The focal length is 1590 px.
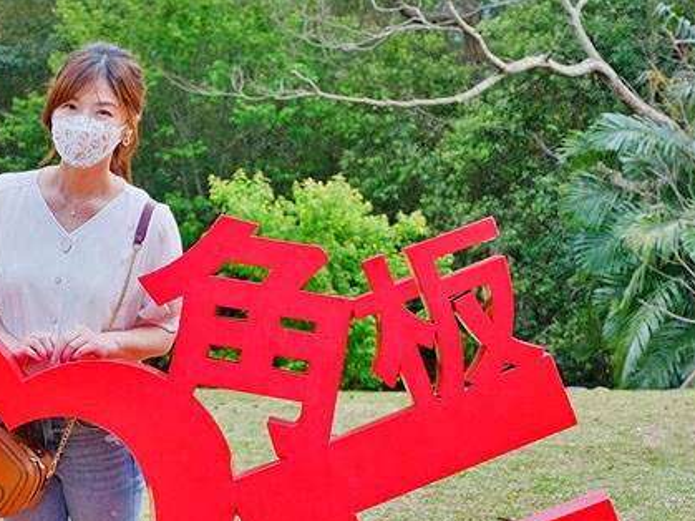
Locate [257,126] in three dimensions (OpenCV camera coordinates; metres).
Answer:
(-1.16, -1.73, 20.64)

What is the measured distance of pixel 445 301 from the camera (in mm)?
3551

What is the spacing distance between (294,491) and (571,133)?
15.3 meters

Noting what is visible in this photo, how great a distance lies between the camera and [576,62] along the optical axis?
61.3 ft

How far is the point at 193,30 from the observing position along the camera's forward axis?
1959cm

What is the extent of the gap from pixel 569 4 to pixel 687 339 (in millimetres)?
4292

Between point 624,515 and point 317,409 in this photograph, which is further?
point 624,515

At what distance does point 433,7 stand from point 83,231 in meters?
18.2

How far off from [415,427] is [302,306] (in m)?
0.37

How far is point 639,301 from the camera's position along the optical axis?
47.9ft

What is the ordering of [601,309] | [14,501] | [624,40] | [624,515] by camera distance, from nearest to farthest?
[14,501] < [624,515] < [601,309] < [624,40]

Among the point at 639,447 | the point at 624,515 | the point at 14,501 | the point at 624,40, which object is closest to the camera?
the point at 14,501

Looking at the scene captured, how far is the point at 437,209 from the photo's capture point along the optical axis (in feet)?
63.3

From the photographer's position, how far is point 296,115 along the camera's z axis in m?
20.2

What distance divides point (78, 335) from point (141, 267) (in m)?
0.22

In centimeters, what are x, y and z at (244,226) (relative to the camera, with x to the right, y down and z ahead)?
(-23, -7, 349)

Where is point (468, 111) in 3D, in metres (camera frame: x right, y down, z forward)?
(1.46, -1.80, 19.64)

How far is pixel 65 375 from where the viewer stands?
3.40m

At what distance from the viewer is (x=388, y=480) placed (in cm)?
356

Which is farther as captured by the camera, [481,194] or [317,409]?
[481,194]

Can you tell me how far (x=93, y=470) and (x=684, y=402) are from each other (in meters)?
6.74

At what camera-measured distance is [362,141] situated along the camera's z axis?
20.2 m

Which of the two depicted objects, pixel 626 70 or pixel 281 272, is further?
pixel 626 70
